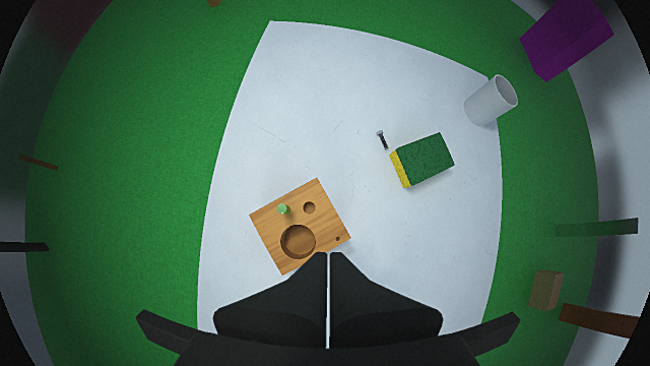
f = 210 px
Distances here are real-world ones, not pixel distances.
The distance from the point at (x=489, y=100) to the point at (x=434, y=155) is 18.7 centimeters.
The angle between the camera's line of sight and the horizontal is 80 deg.
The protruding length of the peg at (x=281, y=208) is 4.4 centimeters.
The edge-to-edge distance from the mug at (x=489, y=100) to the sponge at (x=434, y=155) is 13.8 centimeters.
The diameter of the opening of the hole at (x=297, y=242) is 4.7 centimeters.
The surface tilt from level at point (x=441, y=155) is 0 deg.
